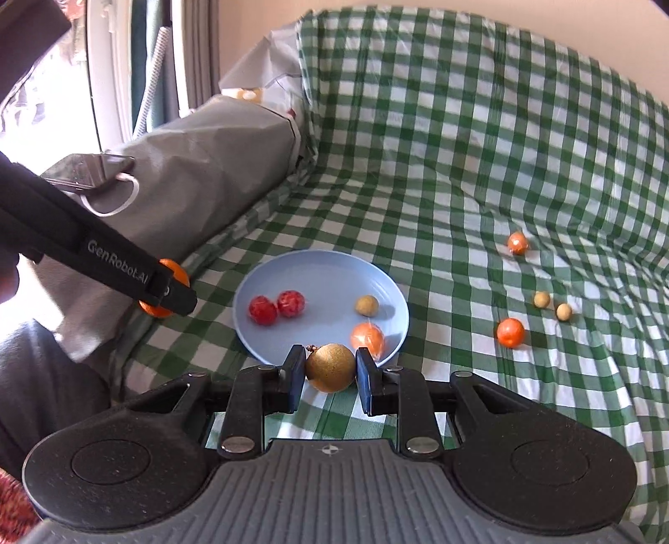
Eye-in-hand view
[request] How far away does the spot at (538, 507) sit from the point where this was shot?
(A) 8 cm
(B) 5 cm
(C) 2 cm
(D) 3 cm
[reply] (D)
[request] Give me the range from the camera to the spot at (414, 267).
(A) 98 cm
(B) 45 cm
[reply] (B)
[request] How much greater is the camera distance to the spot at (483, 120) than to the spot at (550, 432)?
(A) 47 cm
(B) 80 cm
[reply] (A)
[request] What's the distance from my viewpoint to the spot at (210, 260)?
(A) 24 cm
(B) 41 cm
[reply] (B)
